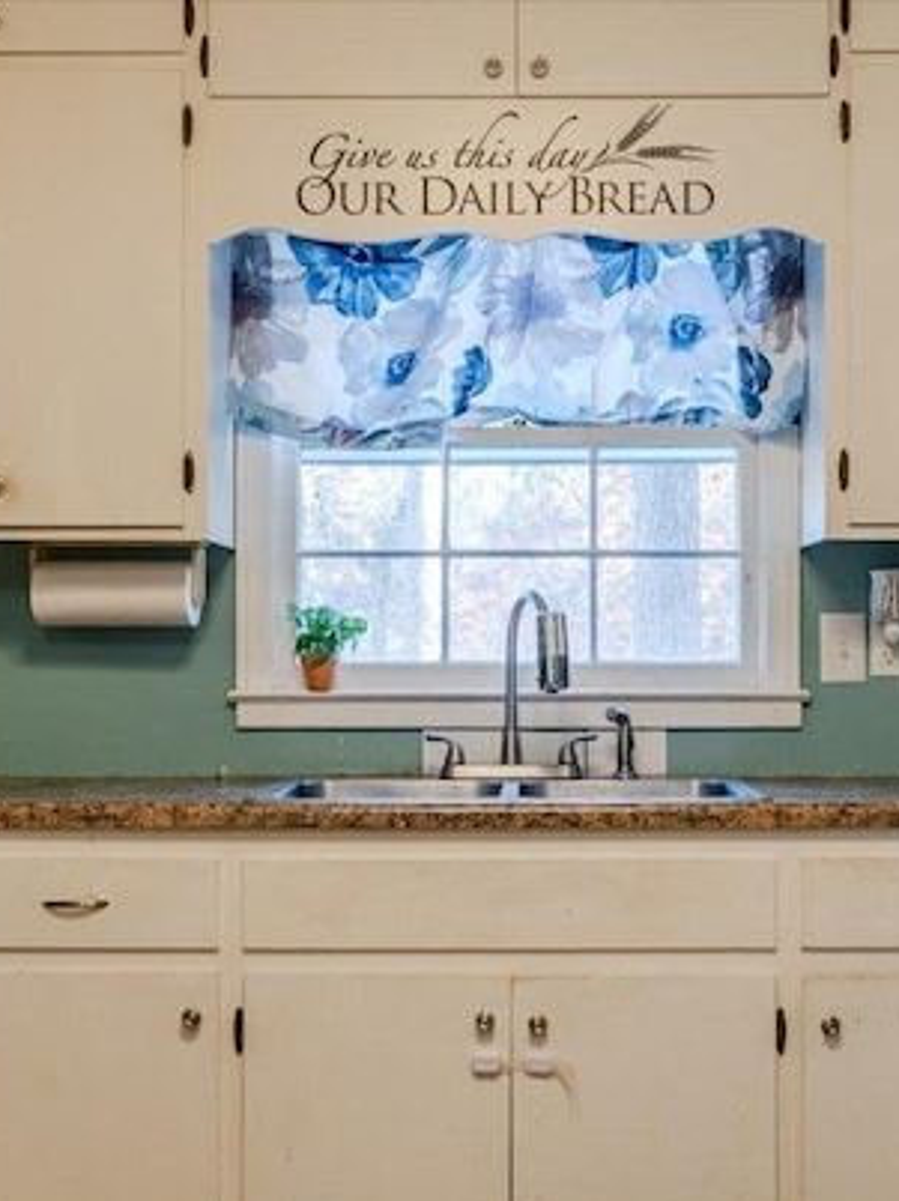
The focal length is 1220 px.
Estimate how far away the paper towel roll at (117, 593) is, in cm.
228.9
